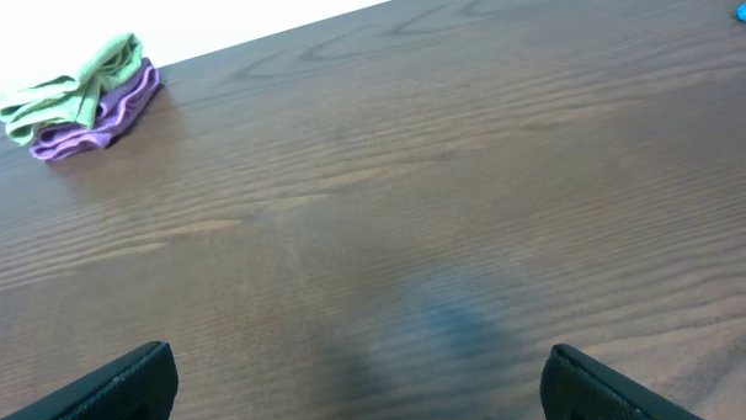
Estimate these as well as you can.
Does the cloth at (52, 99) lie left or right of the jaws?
Left
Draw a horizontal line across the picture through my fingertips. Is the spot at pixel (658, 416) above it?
No
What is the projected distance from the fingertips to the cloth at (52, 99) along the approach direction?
About 0.317 metres
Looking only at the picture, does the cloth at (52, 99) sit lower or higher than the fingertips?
Higher
